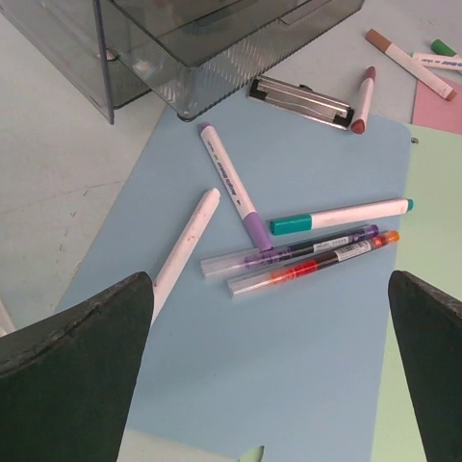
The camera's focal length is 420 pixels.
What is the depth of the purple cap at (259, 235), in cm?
31.8
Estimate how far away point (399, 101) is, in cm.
43.6
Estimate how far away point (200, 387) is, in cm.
25.6
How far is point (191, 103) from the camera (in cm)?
26.9
